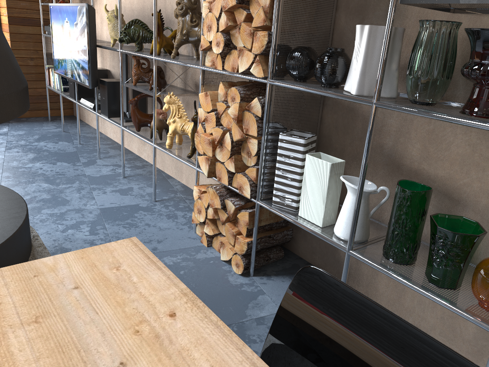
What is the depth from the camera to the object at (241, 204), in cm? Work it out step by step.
Edge pixels: (228, 218), (254, 202)
Physical span across the line of sight: about 16.5 cm
Apparent span = sqrt((254 - 228)^2 + (218 - 202)^2) = 31 px
Focal length: about 420 px
Depth = focal length * physical span / apparent span = 420 * 16.5 / 31 = 223.5 cm
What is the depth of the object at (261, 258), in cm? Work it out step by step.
Edge pixels: (232, 266), (282, 247)
Physical span across the line of sight: about 28.9 cm
Apparent span = sqrt((282 - 232)^2 + (266 - 247)^2) = 53 px
Depth = focal length * physical span / apparent span = 420 * 28.9 / 53 = 229.0 cm
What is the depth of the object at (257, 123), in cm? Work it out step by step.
Edge pixels: (242, 112), (286, 130)
Physical span across the line of sight: about 23.1 cm
Apparent span = sqrt((286 - 242)^2 + (130 - 112)^2) = 48 px
Depth = focal length * physical span / apparent span = 420 * 23.1 / 48 = 202.1 cm
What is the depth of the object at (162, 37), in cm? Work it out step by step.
Edge pixels: (160, 9), (151, 54)
Physical span across the line of sight: about 30.6 cm
Apparent span = sqrt((160 - 151)^2 + (54 - 9)^2) = 46 px
Depth = focal length * physical span / apparent span = 420 * 30.6 / 46 = 279.4 cm
